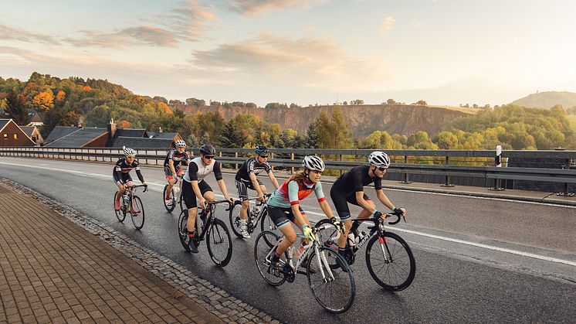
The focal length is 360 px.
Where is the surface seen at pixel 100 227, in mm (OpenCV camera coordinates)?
(-4343, 1522, 8312)

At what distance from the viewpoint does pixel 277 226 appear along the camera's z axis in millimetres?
4918

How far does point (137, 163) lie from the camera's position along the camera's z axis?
8961 mm

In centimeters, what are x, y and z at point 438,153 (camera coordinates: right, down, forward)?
(520, -29, 1241)

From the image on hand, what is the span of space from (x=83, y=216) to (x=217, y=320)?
281 inches

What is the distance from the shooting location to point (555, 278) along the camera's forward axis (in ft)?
16.1

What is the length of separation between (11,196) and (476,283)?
46.2 ft

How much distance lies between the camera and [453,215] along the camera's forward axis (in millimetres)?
8547

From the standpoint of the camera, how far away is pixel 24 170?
22.7 m

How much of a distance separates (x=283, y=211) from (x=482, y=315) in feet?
9.02

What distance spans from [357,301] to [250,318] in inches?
53.6

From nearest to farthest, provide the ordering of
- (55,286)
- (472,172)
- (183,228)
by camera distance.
(55,286) < (183,228) < (472,172)

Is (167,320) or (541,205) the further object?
(541,205)

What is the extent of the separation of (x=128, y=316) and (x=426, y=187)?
10748mm

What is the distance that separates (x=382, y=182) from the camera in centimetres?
1341

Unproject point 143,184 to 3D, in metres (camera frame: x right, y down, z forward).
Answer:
(-3.46, 0.53, 8.55)

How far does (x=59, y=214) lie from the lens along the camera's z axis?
9398 mm

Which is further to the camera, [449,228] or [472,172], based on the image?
[472,172]

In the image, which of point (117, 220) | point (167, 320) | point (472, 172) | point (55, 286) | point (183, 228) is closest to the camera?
point (167, 320)

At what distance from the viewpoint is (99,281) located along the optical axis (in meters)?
5.07

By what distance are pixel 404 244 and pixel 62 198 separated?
11916 mm

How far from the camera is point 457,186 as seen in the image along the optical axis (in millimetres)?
12438
